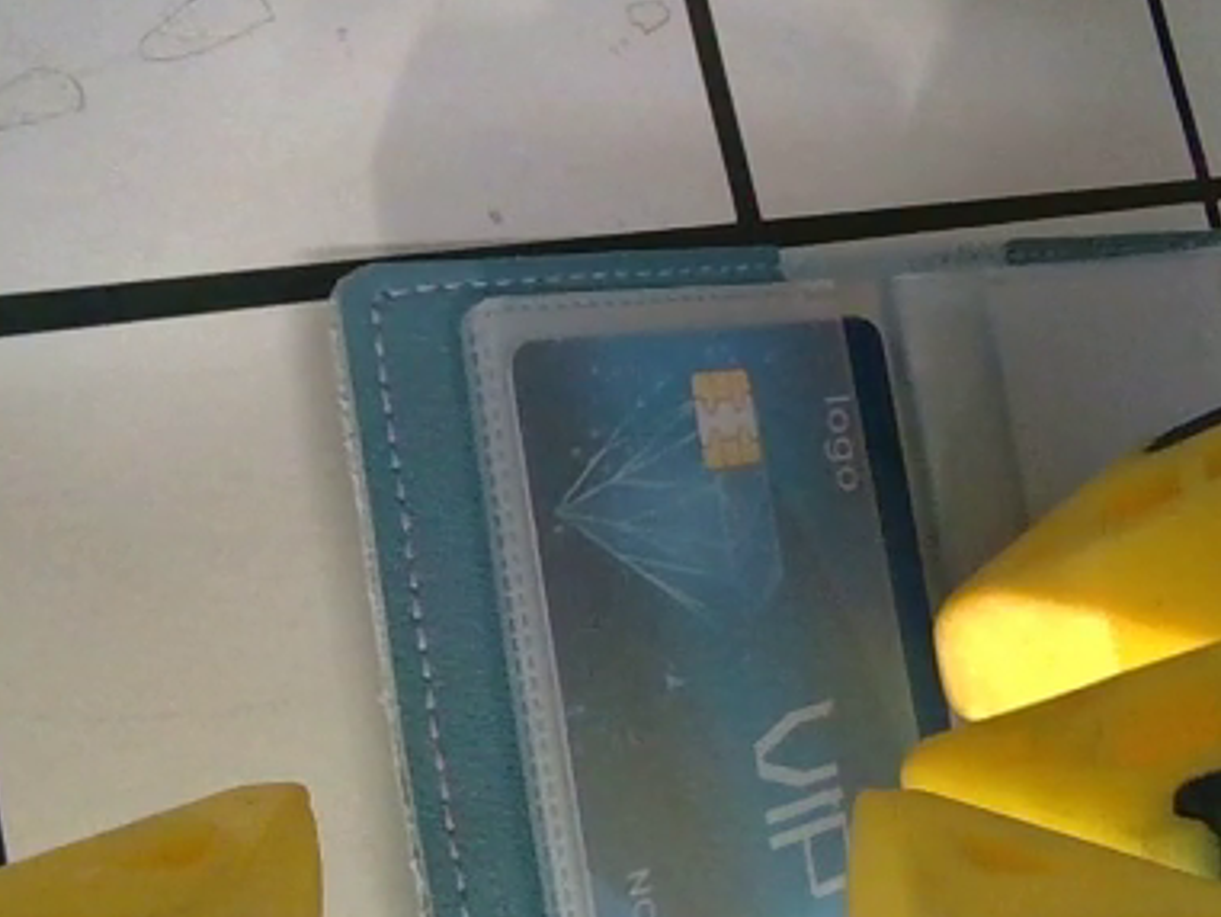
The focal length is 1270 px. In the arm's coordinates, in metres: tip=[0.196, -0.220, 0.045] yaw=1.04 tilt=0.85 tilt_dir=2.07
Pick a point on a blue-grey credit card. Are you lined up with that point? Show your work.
Blue-grey credit card: at (719, 495)
Where the gripper would land if lowered vertically: (398, 815)
Offset right in the image ≈ 0.034 m
Offset up in the image ≈ 0.033 m
Image right, in the arm's axes = (cos(yaw), sin(yaw)) = (cos(1.04), sin(1.04)) = (0.506, 0.862)
Image up, in the arm's axes = (-sin(yaw), cos(yaw)) = (-0.862, 0.506)
Move = offset right × image right + offset up × image up = 0.034 × (0.506, 0.862) + 0.033 × (-0.862, 0.506) = (-0.011, 0.046) m
Target = tip + move = (0.196, -0.220) + (-0.011, 0.046) = (0.185, -0.174) m
Distance to move = √((-0.011)² + 0.046²) = 0.047 m
Lined up (within 0.02 m)? 0.047 ≥ 0.02, so no
